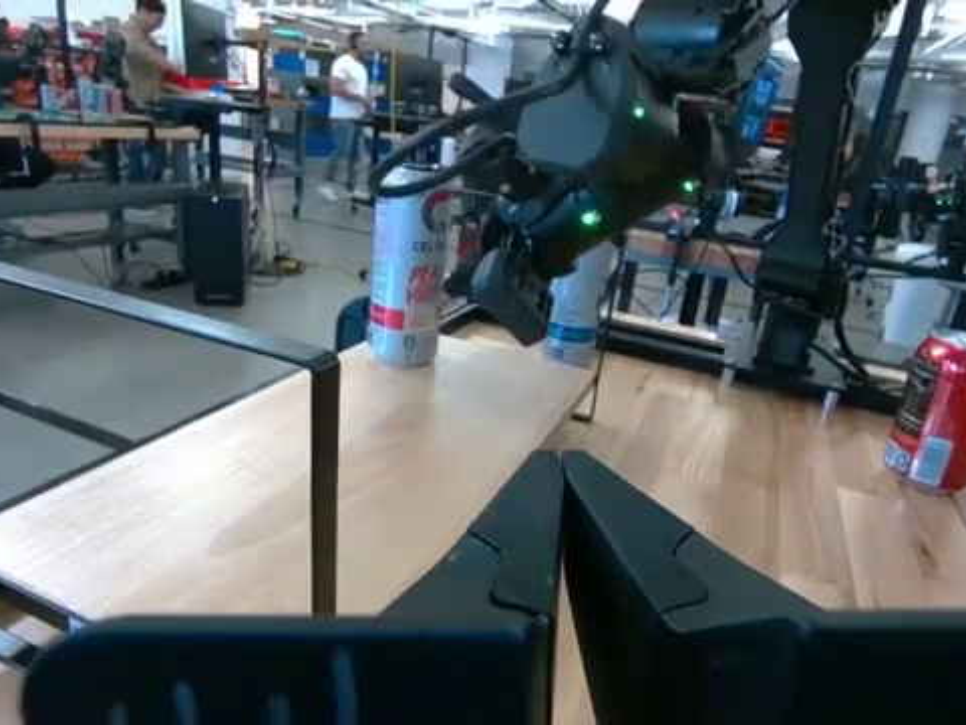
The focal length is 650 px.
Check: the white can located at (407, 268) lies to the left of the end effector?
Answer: Yes
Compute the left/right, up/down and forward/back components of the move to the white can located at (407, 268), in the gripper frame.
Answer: 8.6 cm left, then 4.4 cm down, then 40.2 cm forward
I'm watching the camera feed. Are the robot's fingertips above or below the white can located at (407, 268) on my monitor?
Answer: Below
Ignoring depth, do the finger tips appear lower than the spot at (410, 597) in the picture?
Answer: No
